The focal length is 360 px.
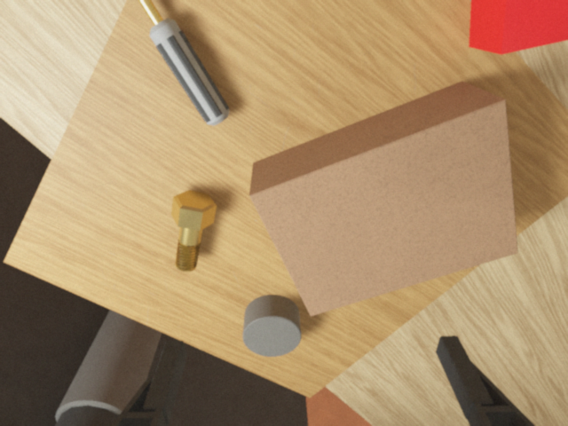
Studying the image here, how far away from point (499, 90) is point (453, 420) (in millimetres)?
453

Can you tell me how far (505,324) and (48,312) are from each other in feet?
2.07

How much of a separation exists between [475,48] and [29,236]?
400 millimetres

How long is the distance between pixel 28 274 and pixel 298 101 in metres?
0.53

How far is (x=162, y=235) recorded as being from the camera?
1.098 feet

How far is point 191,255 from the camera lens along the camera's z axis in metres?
0.32

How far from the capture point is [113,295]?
1.214 feet

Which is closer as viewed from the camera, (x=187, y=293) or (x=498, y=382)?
(x=187, y=293)

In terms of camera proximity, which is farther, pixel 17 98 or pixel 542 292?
pixel 542 292

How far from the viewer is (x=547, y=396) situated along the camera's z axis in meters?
0.48

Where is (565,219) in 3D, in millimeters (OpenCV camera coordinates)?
(265, 6, 339)

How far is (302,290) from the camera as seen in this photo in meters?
0.29

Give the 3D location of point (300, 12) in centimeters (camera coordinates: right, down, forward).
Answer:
(1.1, -13.7, 24.6)

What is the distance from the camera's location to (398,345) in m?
0.42

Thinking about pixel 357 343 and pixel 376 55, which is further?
pixel 357 343

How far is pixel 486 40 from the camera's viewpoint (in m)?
0.24

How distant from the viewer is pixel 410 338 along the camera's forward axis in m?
0.42
